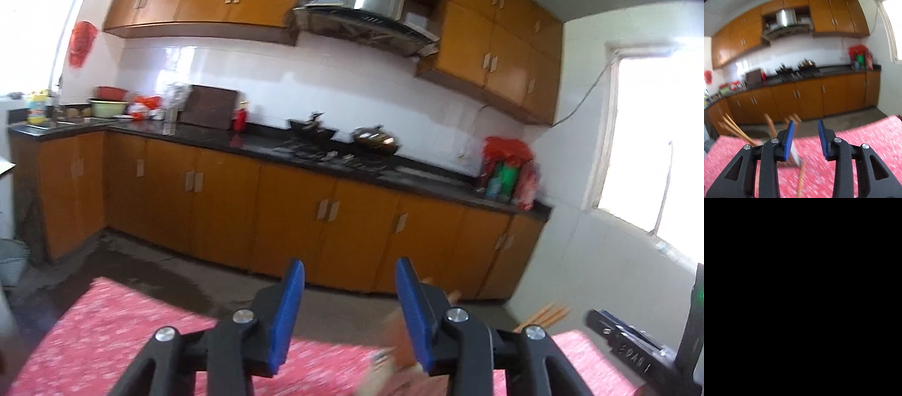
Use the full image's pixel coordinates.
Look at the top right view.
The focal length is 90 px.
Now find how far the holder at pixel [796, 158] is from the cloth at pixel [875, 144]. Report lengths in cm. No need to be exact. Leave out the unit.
34
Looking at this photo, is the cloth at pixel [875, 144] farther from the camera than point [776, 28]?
Nope.
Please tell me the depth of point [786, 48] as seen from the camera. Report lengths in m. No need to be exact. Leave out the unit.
1.69
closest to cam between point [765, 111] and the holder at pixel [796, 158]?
holder at pixel [796, 158]
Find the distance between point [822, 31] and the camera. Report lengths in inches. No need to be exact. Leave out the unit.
49
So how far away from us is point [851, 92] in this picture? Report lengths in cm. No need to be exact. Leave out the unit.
140
